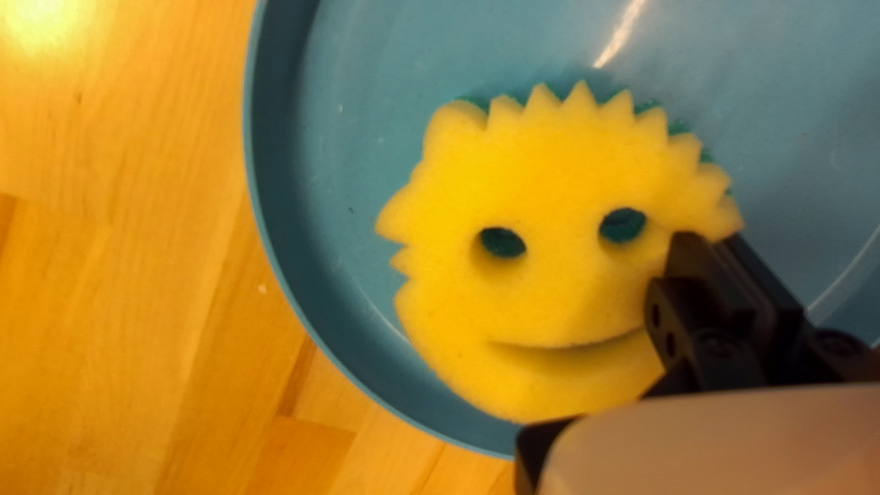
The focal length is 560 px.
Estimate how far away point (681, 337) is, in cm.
12.2
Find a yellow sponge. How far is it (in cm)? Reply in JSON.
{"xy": [545, 287], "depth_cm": 15.8}
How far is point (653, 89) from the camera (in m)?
0.185
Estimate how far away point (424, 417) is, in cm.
21.4
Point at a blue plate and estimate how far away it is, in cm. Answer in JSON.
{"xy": [822, 116], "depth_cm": 19.8}
